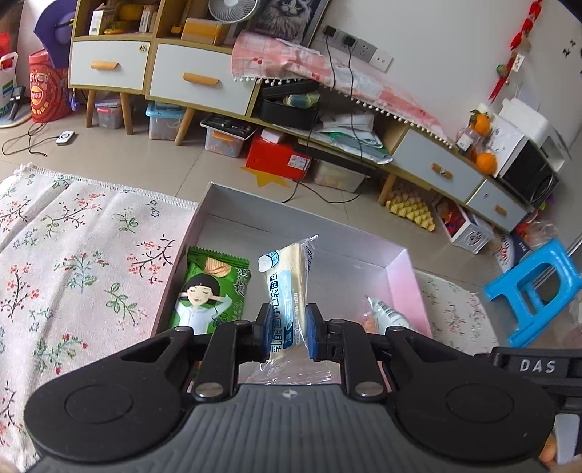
range to the point at (115, 242)	9 in
range to the green chip bag at (211, 291)	7 in
range to the pink box at (406, 280)	12 in
range to the floral rug at (72, 255)	8 in
range to the point at (295, 421)	2 in
range to the red box at (278, 159)	37 in
